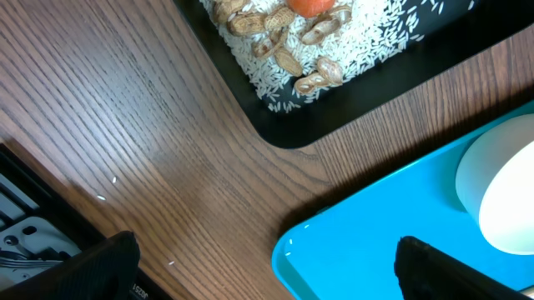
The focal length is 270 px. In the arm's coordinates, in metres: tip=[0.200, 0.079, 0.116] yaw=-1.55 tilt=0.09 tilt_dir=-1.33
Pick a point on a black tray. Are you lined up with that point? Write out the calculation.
Black tray: pixel (460, 32)
Spot straight below the gripper: (252, 127)
Gap right in the image ≈ 0.134 m
Gap up in the image ≈ 0.068 m
Image right, in the arm's axes = (cos(yaw), sin(yaw)) = (cos(-1.55), sin(-1.55)) = (0.021, -1.000)
Image up, in the arm's axes = (-sin(yaw), cos(yaw)) = (1.000, 0.021)
Move = gap right * image right + gap up * image up = 0.134 * (0.021, -1.000) + 0.068 * (1.000, 0.021) = (0.071, -0.133) m
New position = tip + move = (0.200, 0.079) + (0.071, -0.133) = (0.271, -0.054) m
Length of the move = sqrt(0.071^2 + (-0.133)^2) = 0.151 m
Lined up (within 0.02 m)? 0.151 >= 0.02, so no
